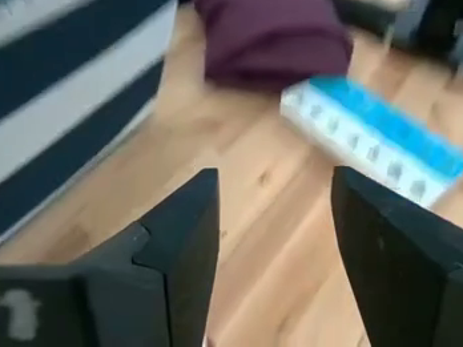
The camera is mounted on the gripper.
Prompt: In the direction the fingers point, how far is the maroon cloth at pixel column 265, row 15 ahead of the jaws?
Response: ~43.4 centimeters

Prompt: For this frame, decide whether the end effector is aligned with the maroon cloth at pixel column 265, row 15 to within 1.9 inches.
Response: yes

